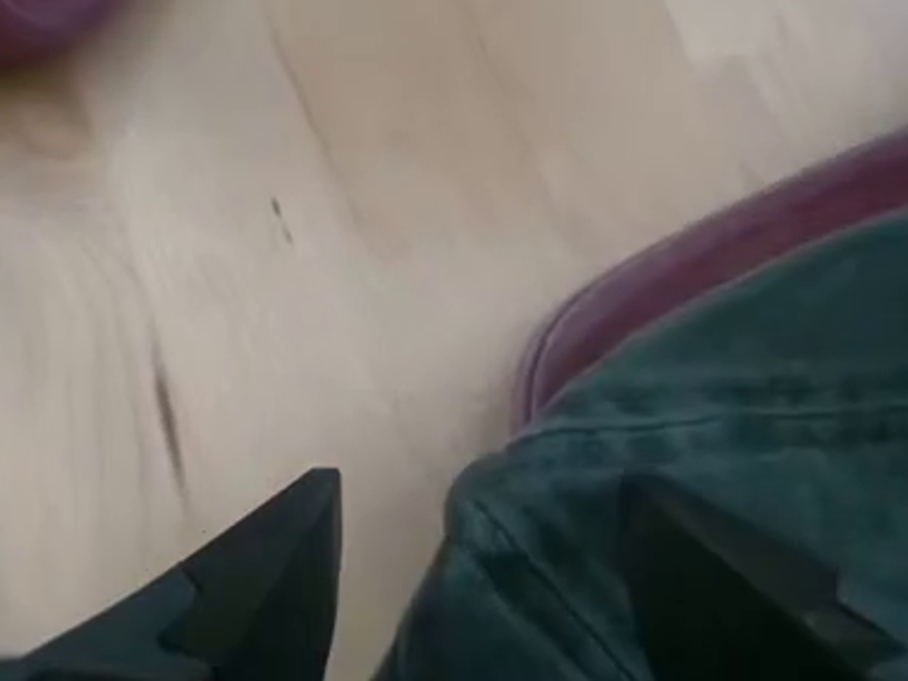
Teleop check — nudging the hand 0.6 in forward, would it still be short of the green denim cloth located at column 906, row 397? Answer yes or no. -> Yes.
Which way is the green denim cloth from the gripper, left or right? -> right
